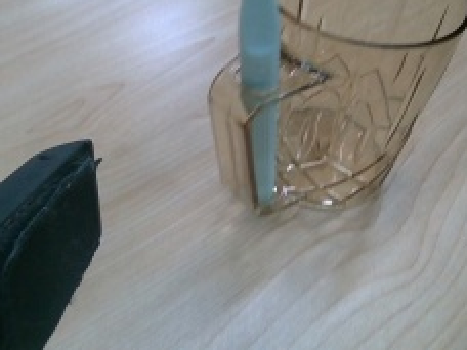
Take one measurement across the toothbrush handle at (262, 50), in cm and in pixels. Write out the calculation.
Actual size: about 1.2 cm
Endpoints: (240, 50), (279, 50)
Size in pixels = 279 - 240 = 39 px
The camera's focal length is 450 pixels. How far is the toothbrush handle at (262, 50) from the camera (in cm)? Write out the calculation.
Depth = focal length * actual size / size in pixels = 450 * 1.2 / 39 = 13.8 cm
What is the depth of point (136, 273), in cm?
19.1
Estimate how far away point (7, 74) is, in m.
0.273
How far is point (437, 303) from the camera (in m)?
0.188
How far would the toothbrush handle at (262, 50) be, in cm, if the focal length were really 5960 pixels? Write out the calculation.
Depth = focal length * actual size / size in pixels = 5960 * 1.2 / 39 = 183.4 cm
